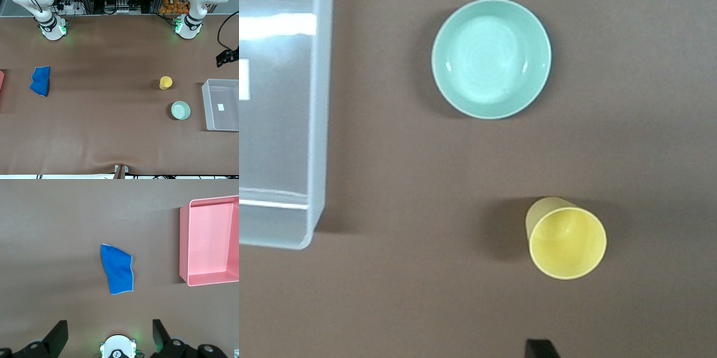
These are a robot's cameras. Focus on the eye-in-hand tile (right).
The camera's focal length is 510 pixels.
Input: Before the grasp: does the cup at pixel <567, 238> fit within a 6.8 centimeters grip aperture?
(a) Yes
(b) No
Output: b
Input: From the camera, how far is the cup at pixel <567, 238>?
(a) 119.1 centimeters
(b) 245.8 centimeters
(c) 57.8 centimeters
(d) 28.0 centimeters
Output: c
